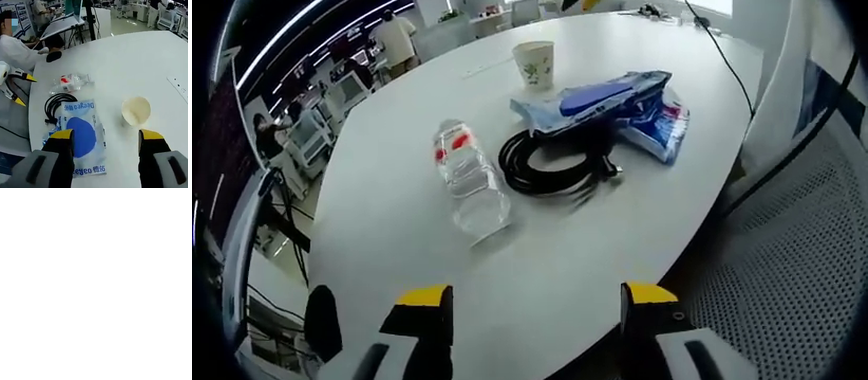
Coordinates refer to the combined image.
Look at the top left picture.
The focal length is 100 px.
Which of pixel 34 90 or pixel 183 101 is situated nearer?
pixel 183 101

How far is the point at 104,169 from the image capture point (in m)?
0.180

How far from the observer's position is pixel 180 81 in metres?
0.292

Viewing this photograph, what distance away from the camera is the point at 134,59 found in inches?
15.98

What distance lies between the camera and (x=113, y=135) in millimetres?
247

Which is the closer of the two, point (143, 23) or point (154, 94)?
point (154, 94)

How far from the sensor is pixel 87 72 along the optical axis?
401 millimetres

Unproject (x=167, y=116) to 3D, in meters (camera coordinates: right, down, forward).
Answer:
(0.223, 0.076, 0.237)

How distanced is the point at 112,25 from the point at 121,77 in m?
3.290

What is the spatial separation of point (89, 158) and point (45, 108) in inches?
8.46

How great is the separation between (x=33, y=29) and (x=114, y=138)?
14.599 feet

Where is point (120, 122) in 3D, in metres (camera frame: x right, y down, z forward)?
(0.074, 0.080, 0.265)

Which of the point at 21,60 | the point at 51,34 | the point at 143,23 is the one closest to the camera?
the point at 51,34

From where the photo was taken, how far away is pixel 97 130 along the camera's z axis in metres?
0.246

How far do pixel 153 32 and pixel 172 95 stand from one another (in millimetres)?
639

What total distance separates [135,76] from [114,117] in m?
0.179

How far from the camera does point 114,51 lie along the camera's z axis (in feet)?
1.502

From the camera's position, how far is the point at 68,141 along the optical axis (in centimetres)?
8.6

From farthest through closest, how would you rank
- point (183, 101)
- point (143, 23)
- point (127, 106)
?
point (143, 23) → point (183, 101) → point (127, 106)

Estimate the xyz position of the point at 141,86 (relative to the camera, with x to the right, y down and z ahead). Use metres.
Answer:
(0.165, -0.026, 0.318)

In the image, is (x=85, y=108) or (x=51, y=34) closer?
(x=85, y=108)

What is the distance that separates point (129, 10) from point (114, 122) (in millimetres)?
4681

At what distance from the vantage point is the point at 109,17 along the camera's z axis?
1.505m
